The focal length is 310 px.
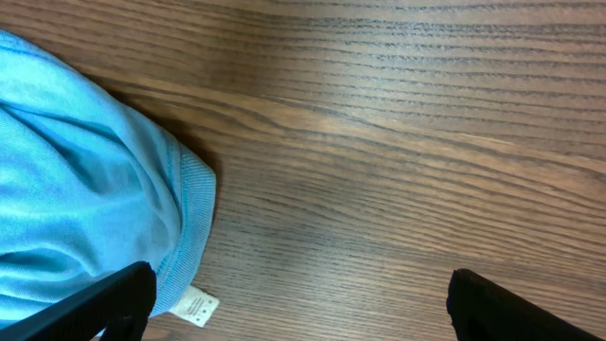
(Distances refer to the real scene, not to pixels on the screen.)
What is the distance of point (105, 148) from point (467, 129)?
19.5cm

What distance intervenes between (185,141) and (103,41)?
6.3cm

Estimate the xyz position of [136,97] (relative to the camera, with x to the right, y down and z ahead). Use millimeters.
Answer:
(-89, -40, 163)

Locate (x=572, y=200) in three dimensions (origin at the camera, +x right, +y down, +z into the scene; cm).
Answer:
(15.8, 1.7, 17.9)

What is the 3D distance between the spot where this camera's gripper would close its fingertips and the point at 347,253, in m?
0.100

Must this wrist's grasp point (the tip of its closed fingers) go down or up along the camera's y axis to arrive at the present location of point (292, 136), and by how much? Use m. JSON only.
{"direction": "up", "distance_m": 0.053}

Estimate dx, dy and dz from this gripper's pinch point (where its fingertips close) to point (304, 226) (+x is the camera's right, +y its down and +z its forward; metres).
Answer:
(0.001, -0.001, 0.089)

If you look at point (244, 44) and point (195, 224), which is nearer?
point (244, 44)

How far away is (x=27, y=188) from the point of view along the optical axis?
6.06 inches

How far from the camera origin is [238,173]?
0.175 metres

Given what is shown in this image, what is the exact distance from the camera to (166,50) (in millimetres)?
156

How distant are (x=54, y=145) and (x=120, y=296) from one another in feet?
0.416

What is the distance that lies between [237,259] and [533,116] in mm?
188

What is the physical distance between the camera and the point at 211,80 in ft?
0.525

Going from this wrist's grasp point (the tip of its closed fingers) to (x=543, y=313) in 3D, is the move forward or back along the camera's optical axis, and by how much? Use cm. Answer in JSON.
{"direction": "back", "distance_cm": 3.0}

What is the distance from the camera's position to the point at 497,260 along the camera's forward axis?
0.191m

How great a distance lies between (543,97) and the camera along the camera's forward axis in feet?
0.532

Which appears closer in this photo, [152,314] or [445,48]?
[445,48]

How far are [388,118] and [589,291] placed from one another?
17.7 cm

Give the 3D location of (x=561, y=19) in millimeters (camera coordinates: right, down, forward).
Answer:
(128, -76, 151)

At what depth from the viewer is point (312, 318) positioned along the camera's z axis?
204 millimetres

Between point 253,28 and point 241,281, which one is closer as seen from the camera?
point 253,28

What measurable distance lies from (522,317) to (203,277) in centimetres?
17.4

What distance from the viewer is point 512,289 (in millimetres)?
197

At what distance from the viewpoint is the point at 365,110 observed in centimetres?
16.5
